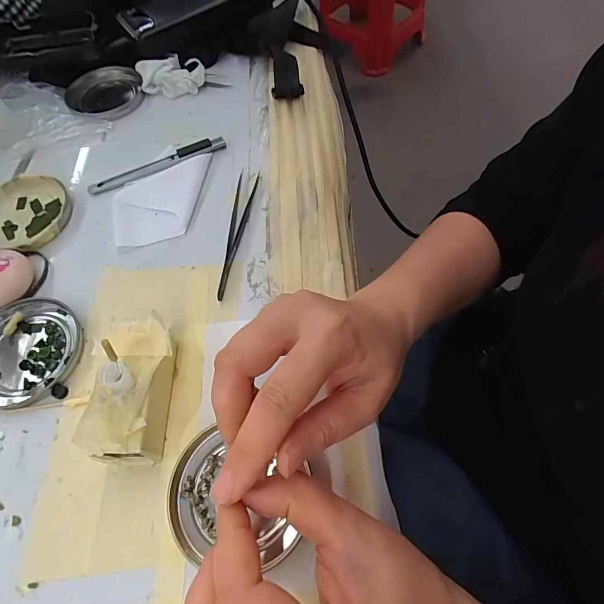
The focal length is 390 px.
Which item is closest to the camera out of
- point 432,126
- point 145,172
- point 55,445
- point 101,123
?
point 55,445

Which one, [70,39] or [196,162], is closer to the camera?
[196,162]

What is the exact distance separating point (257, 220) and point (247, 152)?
0.082 meters

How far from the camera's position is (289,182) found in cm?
32.7

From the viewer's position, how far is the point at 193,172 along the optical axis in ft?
1.119

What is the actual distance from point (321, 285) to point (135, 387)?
0.141m

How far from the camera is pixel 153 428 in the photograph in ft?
0.714

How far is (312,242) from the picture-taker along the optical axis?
0.304m

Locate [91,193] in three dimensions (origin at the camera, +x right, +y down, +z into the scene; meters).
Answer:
(-0.186, -0.096, 0.342)

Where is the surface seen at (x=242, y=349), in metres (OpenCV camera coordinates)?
(-0.026, 0.021, 0.170)

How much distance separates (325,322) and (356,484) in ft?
0.386

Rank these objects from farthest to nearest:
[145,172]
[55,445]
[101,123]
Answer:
[101,123]
[145,172]
[55,445]

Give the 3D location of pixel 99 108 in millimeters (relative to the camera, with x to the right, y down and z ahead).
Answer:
(-208, -198, 397)

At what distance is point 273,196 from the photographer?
12.76 inches

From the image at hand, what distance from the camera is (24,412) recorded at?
252 mm

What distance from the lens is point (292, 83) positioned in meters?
0.369

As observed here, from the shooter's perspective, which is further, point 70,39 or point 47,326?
point 70,39

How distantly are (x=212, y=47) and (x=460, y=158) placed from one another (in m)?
1.647

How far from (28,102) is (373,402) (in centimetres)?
45.4

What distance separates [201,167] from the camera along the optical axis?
34.4 centimetres

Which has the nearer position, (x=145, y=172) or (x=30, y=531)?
(x=30, y=531)

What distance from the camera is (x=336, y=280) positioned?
28.8cm

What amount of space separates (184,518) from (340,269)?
18.9 centimetres
